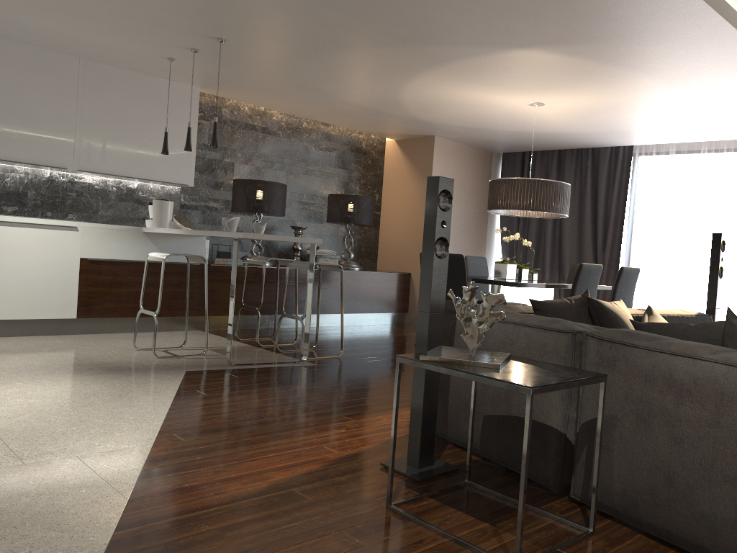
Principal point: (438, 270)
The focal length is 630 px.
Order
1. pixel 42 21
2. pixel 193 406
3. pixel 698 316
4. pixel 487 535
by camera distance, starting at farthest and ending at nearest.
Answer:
pixel 42 21, pixel 698 316, pixel 193 406, pixel 487 535

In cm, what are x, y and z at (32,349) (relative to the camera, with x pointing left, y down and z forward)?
(307, 60, 480)

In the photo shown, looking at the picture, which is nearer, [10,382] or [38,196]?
[10,382]

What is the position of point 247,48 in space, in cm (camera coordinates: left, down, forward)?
(154, -180, 514)

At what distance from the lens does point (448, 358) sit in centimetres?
219

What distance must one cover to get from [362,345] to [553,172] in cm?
410

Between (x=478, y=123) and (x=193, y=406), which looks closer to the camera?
(x=193, y=406)

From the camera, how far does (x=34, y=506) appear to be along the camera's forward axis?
210 centimetres

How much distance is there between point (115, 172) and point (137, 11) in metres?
2.05

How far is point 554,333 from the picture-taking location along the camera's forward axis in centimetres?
260

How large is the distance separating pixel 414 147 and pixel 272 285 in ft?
9.22

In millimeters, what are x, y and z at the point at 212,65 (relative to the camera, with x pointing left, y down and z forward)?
(2030, -1847, 5706)

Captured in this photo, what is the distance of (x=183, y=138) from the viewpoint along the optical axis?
650 cm

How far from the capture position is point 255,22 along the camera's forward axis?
453 cm

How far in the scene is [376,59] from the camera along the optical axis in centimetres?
518

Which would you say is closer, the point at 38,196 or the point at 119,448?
the point at 119,448

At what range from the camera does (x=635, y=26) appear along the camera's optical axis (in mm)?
4073

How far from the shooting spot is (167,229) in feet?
18.2

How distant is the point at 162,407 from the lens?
345cm

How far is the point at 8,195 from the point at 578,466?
5.69 m

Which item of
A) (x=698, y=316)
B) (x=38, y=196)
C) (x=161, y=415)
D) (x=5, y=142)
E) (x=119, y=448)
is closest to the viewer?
(x=119, y=448)

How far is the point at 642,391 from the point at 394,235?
22.0 feet

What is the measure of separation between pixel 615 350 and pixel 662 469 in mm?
448
